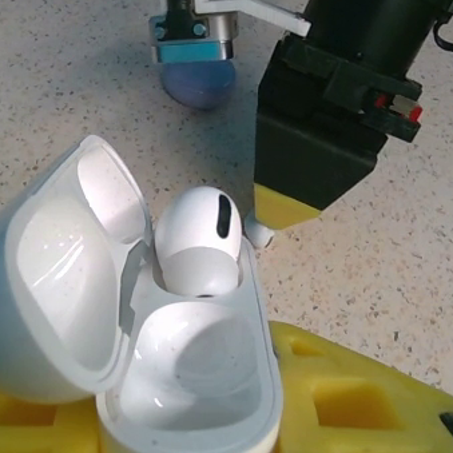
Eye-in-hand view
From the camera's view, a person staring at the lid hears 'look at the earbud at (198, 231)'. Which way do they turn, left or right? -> Right.
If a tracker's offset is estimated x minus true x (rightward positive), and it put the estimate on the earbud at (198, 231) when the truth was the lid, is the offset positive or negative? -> Positive.
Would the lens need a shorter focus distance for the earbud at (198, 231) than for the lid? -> No.
